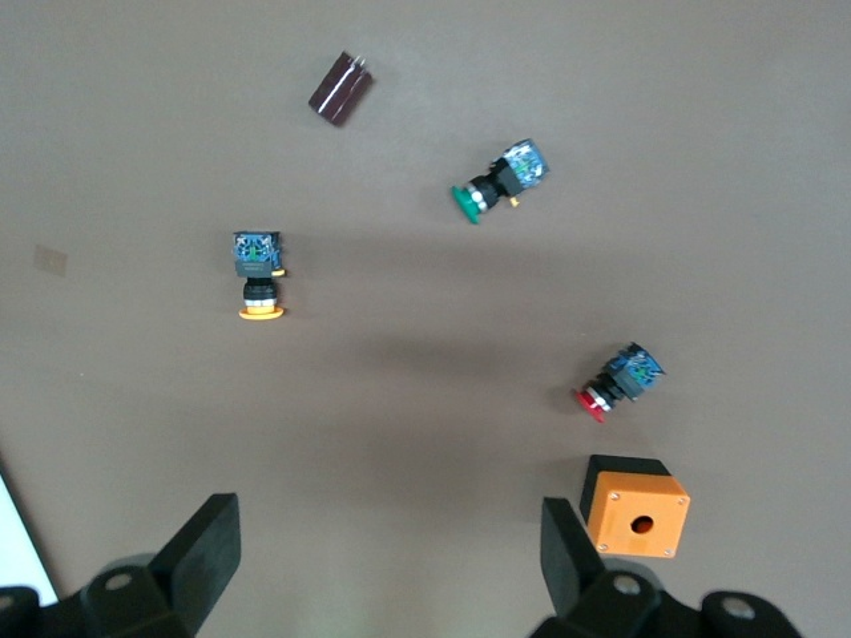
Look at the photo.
Query: The yellow button seen at 261,277: how far in front of the fingers, along the direction the hand points? Tell me briefly.
Result: Roughly 30.1 cm ahead of the tips.
Query: Which horizontal and vertical shift centers the end effector on the yellow button seen at 261,277? Tell me briefly.
Result: Shift 13.4 cm to the left and 6.4 cm up.
